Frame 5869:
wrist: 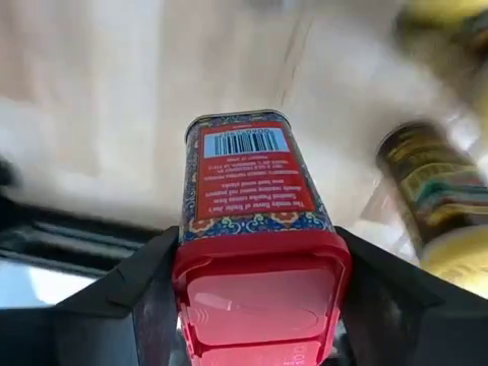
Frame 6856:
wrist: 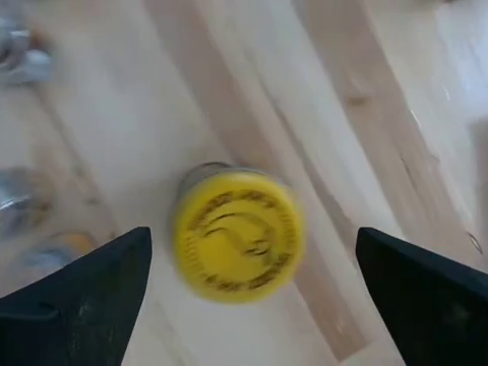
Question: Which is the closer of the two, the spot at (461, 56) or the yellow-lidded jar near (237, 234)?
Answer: The yellow-lidded jar near (237, 234).

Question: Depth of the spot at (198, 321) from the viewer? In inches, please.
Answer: About 9.0 inches.

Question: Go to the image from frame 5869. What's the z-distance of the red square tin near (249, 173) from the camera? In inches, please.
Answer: About 4.1 inches.

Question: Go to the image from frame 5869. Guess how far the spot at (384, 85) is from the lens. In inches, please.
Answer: About 8.5 inches.

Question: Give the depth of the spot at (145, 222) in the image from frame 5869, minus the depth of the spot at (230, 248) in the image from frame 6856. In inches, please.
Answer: 7.5 inches.

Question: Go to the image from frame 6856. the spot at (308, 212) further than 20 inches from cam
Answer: No.

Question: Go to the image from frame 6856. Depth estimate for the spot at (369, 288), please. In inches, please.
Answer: About 4.0 inches.

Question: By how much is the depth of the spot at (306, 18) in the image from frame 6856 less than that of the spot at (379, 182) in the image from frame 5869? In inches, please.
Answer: 1.6 inches.

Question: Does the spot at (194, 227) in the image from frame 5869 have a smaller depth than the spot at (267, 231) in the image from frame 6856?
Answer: Yes.

